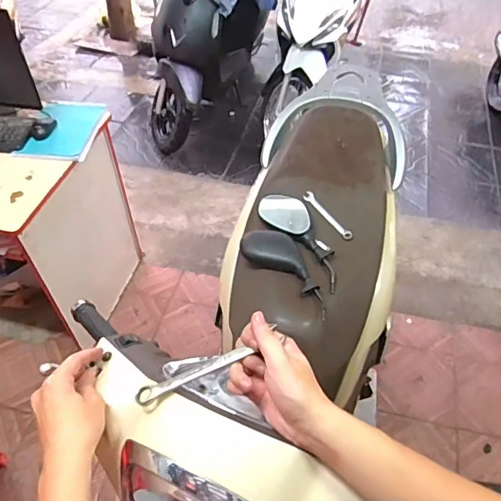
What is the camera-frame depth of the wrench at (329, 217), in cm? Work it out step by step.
Edge pixels: (305, 193), (351, 239)
Real size across the view ~ 15.3 cm
Size in the image = sqrt((351 - 305)**2 + (239 - 193)**2) = 65 px
Focal length ~ 470 px
Depth = focal length * real size / size in the image = 470 * 15.3 / 65 = 110.6 cm
